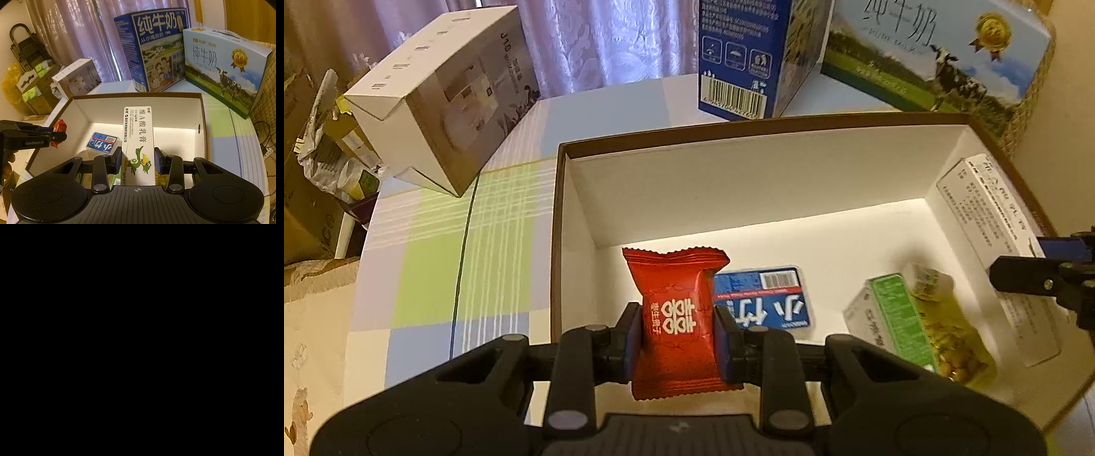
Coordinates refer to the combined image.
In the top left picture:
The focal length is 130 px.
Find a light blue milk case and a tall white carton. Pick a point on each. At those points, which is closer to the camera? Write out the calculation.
Light blue milk case: at (224, 68), depth ~ 27.5 cm
Tall white carton: at (139, 144), depth ~ 13.7 cm
Comparison: 13.7 < 27.5
Closer to the camera: tall white carton
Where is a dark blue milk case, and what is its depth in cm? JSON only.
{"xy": [155, 50], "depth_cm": 33.1}
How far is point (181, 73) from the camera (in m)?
0.443
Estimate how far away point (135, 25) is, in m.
0.257
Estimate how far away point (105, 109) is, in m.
0.340
